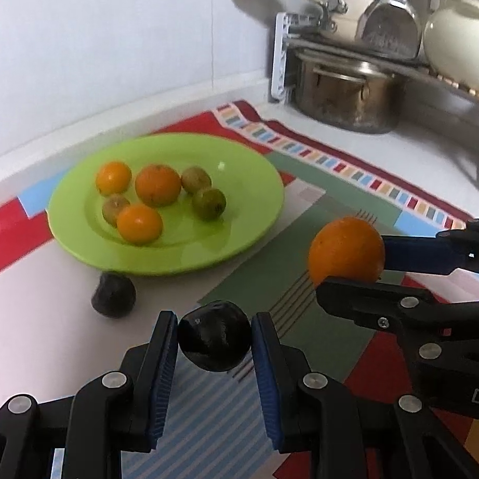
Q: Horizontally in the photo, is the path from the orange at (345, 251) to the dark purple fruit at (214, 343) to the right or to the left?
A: left
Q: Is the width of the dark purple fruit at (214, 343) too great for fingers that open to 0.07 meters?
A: no
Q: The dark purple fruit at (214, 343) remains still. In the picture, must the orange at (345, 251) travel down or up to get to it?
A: down
